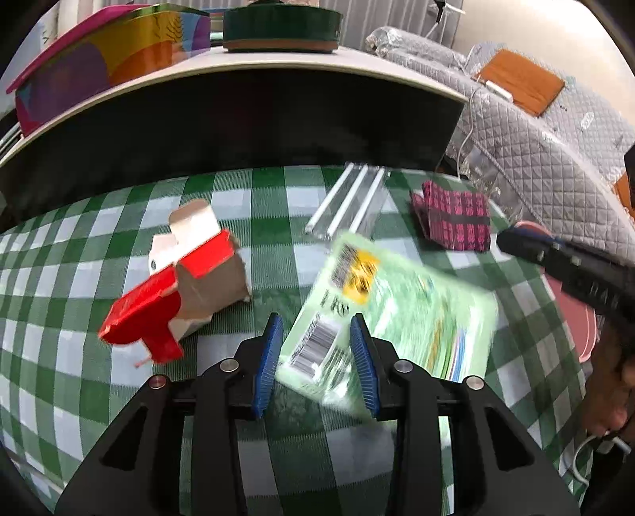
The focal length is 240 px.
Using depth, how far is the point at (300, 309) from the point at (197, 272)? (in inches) 2.7 inches.
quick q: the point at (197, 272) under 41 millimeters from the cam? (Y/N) N.
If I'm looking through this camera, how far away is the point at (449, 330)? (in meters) 0.132 meters.
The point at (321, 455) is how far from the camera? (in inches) 3.4 inches.
